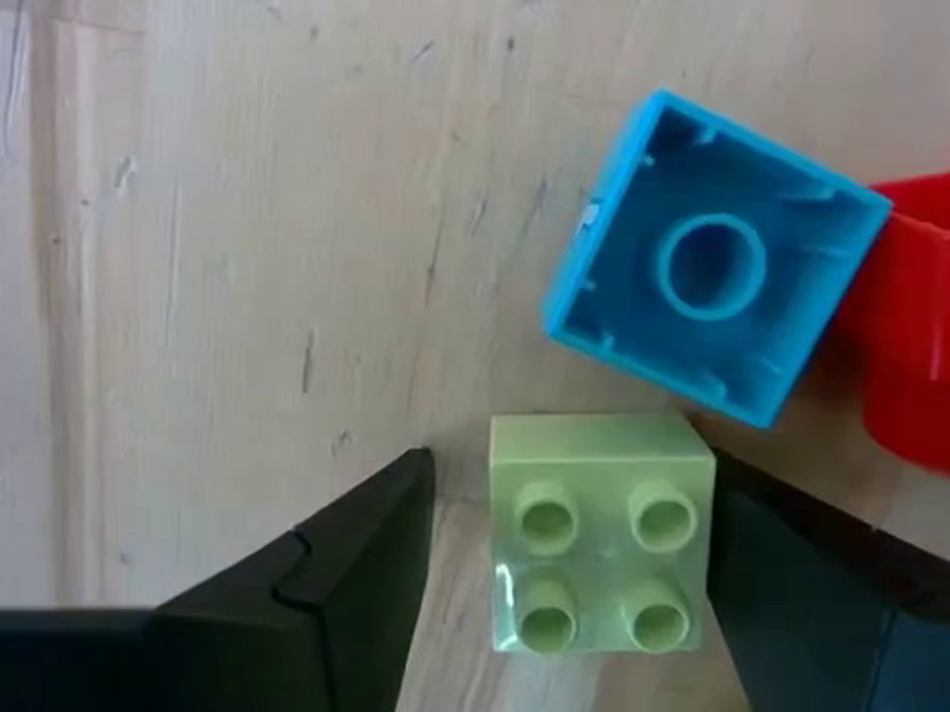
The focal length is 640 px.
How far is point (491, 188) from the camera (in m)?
0.093
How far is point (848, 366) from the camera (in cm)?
10.1
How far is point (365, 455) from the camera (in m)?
0.104
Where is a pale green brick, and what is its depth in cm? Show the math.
Location: (600, 556)
Endpoints: (602, 414), (602, 651)
Size in the image = 651 − 414 = 237 px
True size ≈ 3.4 cm
Depth = focal length × true size / size in the image = 640 × 3.4 / 237 = 9.2 cm
